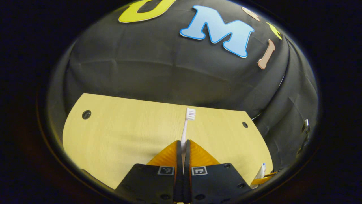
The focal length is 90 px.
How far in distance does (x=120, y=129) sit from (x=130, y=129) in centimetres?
4.6

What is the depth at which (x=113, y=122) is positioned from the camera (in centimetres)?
28.8

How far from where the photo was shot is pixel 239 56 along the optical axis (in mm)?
356

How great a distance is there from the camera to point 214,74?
0.44 metres

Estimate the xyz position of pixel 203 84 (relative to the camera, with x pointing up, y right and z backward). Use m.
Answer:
(0.116, 0.124, -0.477)

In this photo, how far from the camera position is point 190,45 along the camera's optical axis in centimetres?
33.6

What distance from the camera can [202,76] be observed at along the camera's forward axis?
445 millimetres

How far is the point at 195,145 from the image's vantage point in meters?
0.12

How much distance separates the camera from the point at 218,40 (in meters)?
0.31

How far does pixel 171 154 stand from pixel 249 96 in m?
0.76

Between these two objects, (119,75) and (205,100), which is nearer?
(119,75)

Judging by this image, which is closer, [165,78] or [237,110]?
[165,78]

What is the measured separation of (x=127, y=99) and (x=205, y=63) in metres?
0.46

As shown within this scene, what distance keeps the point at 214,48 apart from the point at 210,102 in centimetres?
37.9

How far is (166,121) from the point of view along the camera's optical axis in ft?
1.25

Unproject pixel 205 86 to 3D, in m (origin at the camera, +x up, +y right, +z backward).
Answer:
(0.104, 0.141, -0.488)

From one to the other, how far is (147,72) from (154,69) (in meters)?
0.04

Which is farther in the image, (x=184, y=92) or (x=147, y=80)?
(x=184, y=92)

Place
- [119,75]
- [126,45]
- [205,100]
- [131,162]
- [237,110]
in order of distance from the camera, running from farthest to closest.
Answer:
[237,110], [205,100], [119,75], [126,45], [131,162]

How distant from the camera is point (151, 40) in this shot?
305 mm

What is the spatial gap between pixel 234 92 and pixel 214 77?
8.53 inches

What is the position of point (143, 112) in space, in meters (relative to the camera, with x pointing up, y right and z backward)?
(-0.048, -0.174, -0.385)

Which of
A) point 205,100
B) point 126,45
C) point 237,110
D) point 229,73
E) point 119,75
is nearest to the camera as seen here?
point 126,45
